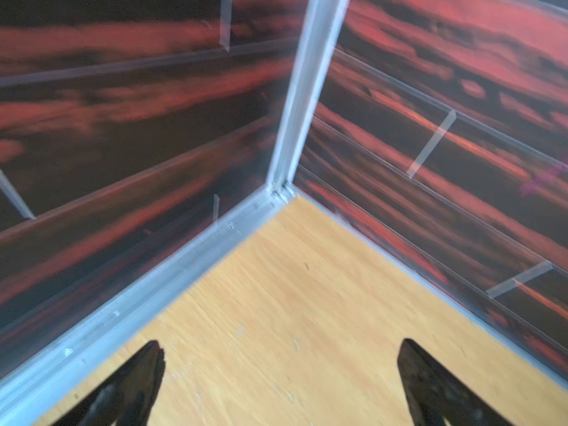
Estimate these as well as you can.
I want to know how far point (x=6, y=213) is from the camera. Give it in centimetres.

Its depth is about 18.3 centimetres.

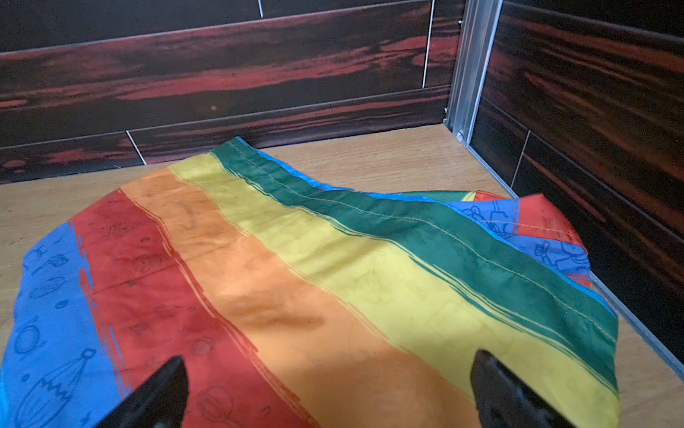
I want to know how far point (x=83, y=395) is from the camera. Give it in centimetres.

Its depth is about 15.6 centimetres.

